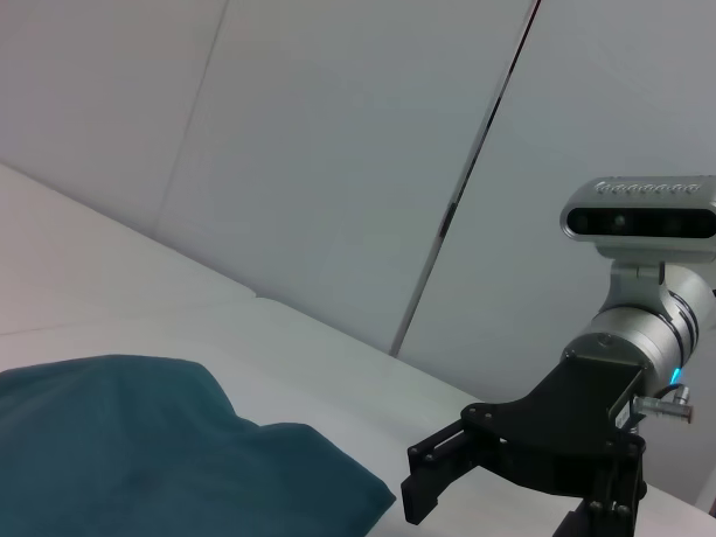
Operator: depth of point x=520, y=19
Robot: 0.783 m
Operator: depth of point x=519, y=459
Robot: 0.336 m
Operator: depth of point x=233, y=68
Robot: 0.937 m
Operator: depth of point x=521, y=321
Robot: 0.817 m
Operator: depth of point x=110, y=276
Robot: 0.772 m
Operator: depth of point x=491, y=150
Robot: 0.808 m
